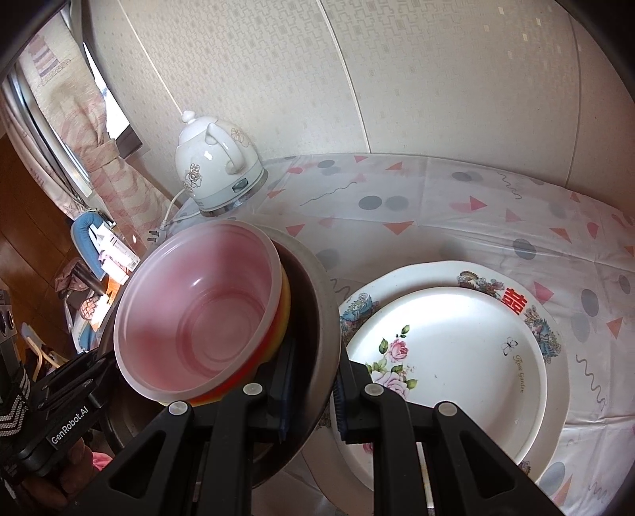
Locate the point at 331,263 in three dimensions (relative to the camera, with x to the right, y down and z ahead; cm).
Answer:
(2.0, -1.5, 26.2)

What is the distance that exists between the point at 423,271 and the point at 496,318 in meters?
0.071

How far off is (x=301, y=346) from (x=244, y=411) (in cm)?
4.4

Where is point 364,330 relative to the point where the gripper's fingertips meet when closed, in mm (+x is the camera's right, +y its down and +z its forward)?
(36, 1, 39)

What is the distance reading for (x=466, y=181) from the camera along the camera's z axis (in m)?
0.274

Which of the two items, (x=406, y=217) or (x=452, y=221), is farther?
(x=406, y=217)

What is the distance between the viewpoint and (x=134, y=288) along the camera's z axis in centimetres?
13.5

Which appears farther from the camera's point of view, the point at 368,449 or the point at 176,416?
the point at 368,449

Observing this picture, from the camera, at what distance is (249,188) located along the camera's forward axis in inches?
16.10

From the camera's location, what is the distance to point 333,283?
24.5 cm

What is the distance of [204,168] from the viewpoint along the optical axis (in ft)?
1.131

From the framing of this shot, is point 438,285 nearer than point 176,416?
No

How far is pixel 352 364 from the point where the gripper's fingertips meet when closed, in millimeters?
38

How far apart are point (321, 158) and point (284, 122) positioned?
0.104 metres

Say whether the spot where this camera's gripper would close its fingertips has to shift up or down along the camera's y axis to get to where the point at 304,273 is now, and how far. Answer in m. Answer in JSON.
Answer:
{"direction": "up", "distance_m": 0.039}

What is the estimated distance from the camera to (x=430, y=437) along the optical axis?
0.200ft

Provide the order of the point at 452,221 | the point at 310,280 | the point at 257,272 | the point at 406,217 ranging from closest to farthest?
1. the point at 310,280
2. the point at 257,272
3. the point at 452,221
4. the point at 406,217

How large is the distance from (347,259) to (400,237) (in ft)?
0.210

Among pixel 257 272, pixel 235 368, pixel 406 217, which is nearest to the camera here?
pixel 235 368

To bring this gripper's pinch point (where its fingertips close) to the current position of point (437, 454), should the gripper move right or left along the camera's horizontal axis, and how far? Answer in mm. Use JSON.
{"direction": "right", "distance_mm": 37}

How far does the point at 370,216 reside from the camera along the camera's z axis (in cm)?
28.6

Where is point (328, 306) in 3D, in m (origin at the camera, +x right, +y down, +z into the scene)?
(0.007, 0.013, 0.111)

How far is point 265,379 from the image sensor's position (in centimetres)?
8.5

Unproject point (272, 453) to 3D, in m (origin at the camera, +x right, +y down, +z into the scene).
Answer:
(-0.016, 0.068, 0.076)

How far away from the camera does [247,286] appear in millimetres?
159

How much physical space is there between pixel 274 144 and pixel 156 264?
400 millimetres

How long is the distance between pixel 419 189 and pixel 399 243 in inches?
4.15
